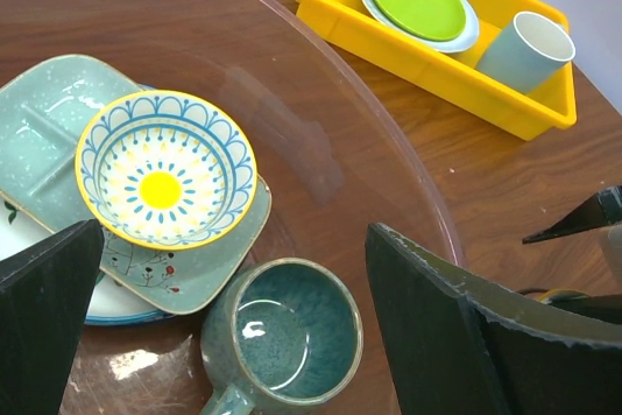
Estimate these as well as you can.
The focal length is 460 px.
In order to align with the teal mug at (281, 340), should the arm translate left or right?
Answer:
Right
Q: lateral offset of the blue-and-yellow patterned bowl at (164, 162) from the end effector's fingertips. Roughly is fine. Say it as you would aloud.
Answer:
Six centimetres left
remaining gripper advance to the blue-and-yellow patterned bowl? Roughly is fine. Say it as you would aloud.
Answer:
Fifteen centimetres
How far to go forward till I'm level with the teal mug at (281, 340)? Roughly is fine. Say it as you would aloud.
Answer:
Five centimetres
